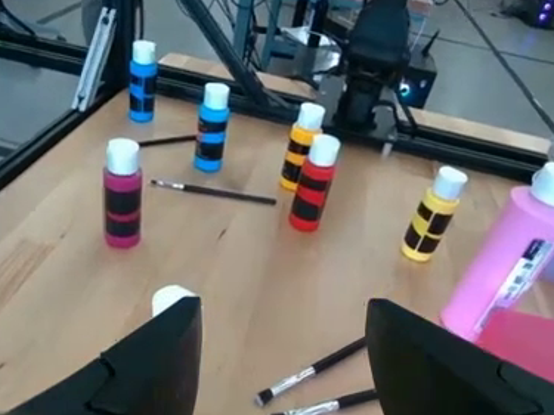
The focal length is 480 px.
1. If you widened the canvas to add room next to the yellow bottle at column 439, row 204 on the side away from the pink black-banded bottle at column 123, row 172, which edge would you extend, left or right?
right
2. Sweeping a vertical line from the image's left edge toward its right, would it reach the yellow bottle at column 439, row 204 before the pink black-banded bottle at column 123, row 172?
no
